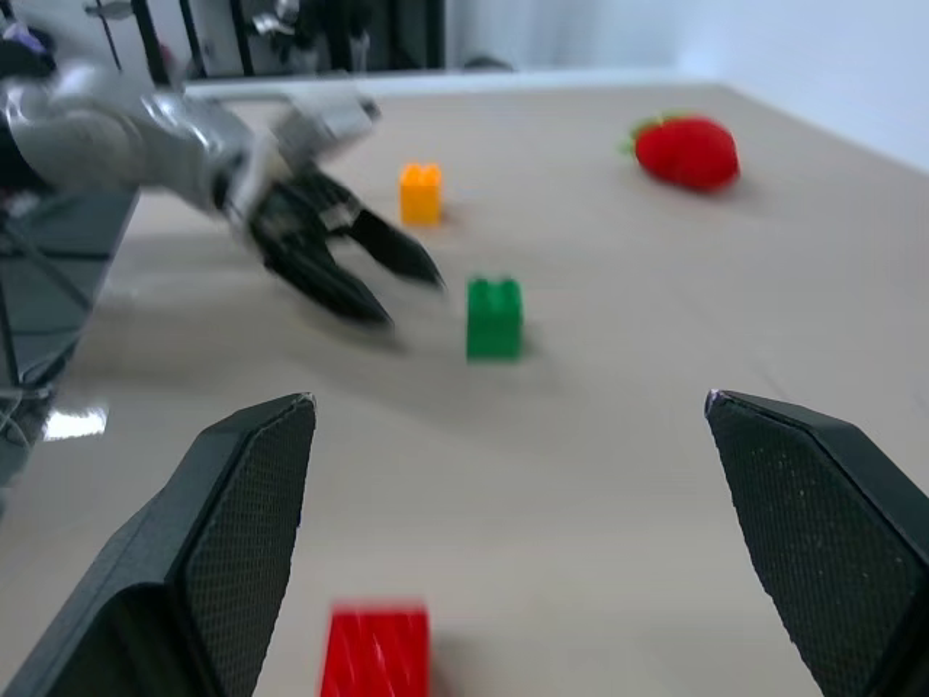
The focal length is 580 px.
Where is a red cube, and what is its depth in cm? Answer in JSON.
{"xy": [375, 655], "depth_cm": 16.5}
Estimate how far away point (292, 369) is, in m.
0.319
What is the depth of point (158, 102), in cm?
34.2
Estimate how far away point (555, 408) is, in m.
0.299
